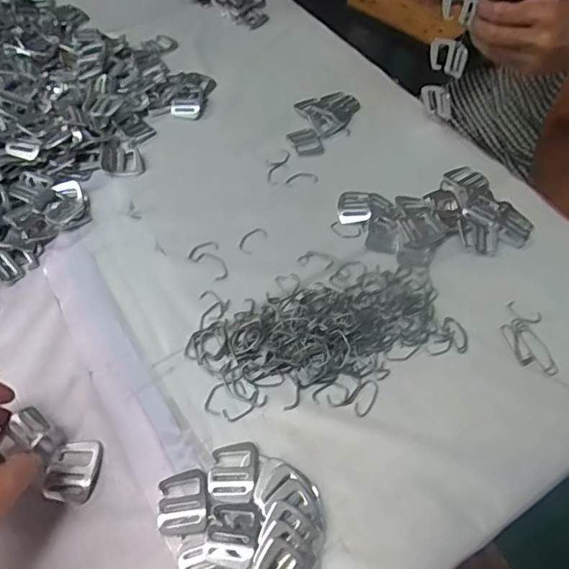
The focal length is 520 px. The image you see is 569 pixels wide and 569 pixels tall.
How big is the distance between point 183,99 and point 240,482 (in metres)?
0.457

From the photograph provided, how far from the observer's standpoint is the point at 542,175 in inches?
28.29

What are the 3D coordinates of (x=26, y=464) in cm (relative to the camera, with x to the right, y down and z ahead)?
(-17.0, 11.8, 34.6)

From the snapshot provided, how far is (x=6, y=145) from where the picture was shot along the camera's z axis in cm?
54.0

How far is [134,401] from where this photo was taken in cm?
43.5

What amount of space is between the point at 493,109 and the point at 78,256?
60.2 centimetres

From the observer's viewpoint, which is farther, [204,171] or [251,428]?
[204,171]

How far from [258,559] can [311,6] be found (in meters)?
0.781

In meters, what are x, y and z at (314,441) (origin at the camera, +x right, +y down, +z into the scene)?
(0.024, 0.126, 0.422)

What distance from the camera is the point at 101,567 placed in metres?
0.368

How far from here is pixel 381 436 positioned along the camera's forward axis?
428 millimetres

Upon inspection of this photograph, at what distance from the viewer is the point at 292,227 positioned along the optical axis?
21.59 inches

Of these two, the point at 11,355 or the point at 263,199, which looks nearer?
the point at 11,355

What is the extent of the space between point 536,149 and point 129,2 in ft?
2.024

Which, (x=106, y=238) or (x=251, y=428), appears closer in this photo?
(x=251, y=428)

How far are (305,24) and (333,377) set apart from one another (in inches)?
21.76

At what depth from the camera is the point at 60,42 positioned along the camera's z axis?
2.212 feet

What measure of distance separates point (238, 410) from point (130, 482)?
0.098m

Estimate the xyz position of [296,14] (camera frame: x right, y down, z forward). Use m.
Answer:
(0.018, -0.401, 0.778)

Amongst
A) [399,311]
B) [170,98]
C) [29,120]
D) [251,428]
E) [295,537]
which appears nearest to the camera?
[295,537]

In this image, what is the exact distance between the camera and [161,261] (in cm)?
52.1

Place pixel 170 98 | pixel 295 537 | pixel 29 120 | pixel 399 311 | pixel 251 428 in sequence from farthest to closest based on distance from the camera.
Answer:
pixel 170 98 > pixel 29 120 > pixel 399 311 > pixel 251 428 > pixel 295 537

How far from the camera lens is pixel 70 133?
22.51 inches
